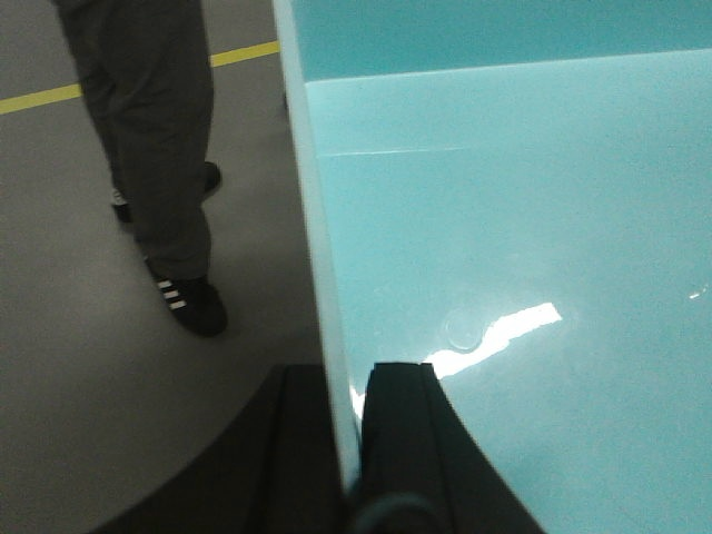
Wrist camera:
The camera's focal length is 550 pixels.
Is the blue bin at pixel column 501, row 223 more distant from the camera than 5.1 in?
Yes.
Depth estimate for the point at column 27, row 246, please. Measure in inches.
Approx. 53.2 in.
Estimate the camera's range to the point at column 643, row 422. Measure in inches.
Approx. 7.6 in.
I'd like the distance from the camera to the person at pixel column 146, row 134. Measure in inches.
Approx. 35.0 in.
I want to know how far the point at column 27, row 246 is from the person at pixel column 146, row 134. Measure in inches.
Approx. 26.4 in.
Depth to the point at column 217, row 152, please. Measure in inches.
Approx. 62.7 in.
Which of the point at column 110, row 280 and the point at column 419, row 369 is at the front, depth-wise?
The point at column 419, row 369.
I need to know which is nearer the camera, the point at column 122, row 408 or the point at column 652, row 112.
The point at column 652, row 112.
